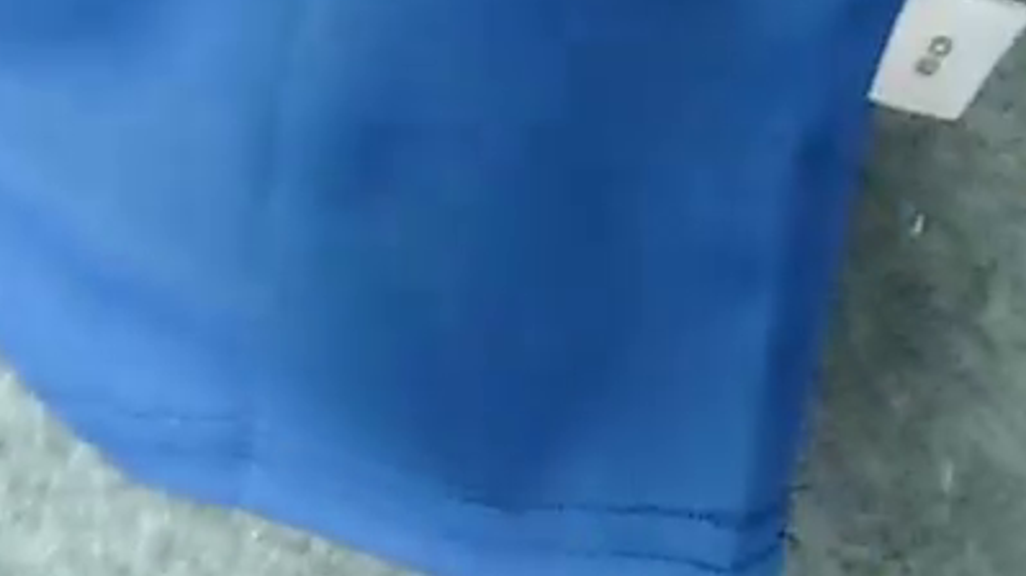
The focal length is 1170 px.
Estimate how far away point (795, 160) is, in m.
0.13
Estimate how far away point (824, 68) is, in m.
0.12
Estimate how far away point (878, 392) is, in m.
0.15
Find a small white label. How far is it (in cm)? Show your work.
Pixel: (952, 47)
Opposite edges: (894, 31), (992, 70)
Apparent size = sqrt((992 - 894)**2 + (70 - 31)**2) = 105 px
True size ~ 1.2 cm
Distance = focal length * true size / apparent size = 1170 * 1.2 / 105 = 13.4 cm
